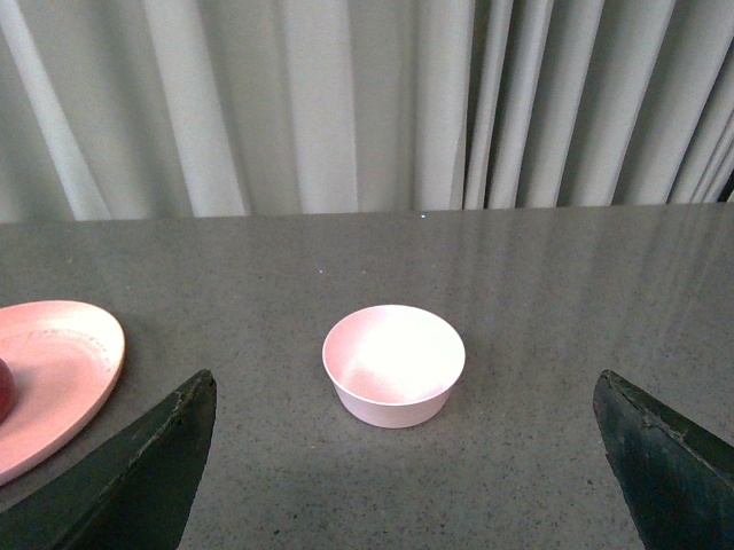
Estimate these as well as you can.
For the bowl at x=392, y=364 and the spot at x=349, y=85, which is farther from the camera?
the spot at x=349, y=85

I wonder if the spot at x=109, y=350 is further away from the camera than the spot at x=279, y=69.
no

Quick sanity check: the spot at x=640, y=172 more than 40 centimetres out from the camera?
yes

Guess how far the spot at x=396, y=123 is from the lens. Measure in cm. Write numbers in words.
sixty-six centimetres

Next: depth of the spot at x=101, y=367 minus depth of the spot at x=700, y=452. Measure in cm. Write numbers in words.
thirty-five centimetres

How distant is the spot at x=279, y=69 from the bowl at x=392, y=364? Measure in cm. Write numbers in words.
forty-four centimetres

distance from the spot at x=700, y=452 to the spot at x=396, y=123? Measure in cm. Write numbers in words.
sixty-four centimetres

